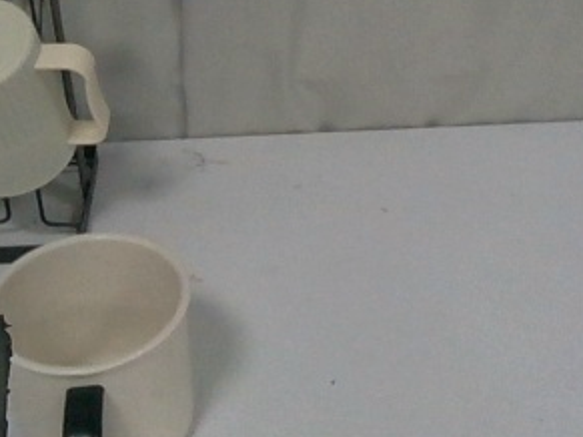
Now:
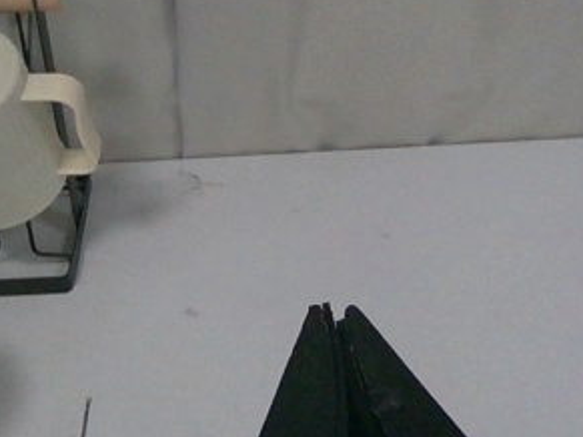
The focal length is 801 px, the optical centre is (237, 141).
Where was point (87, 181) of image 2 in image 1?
[95, 157]
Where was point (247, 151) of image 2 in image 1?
[250, 131]
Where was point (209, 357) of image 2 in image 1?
[212, 320]
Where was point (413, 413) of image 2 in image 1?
on the gripper
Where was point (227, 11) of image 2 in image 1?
out of view
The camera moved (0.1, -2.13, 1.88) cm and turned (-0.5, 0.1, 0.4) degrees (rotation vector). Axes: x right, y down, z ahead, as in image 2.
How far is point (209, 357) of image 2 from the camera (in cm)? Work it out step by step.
Same point in image 1: (212, 320)
Lens distortion: small
Without the rotation = (212, 320) rotated by (0.5, -0.1, -0.4) degrees = (212, 313)
Shift in y = 313 - 357 = -44 px
Pixels from centre = 313 - 141 = 172 px
Depth = (focal length * move down - pixels from centre * move ahead) / shift = (801 * (-2.13) - 172 * 1.88) / (-44) = (-1706.13 - 323.36) / (-44) = -2029.49 / (-44) = 46.1 cm
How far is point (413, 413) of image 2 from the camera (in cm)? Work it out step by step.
Same point in image 1: it moves with the camera, so can't triangulate
Depth by eye ~ 7.7 cm
